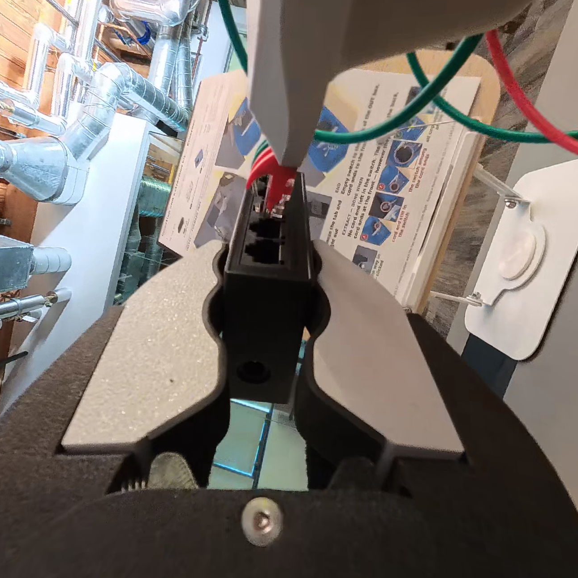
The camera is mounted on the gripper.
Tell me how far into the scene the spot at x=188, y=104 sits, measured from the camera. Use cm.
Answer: Depth: 338.3cm.
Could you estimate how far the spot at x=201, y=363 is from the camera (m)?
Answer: 0.078m.
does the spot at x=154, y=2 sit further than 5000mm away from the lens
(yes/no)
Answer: No
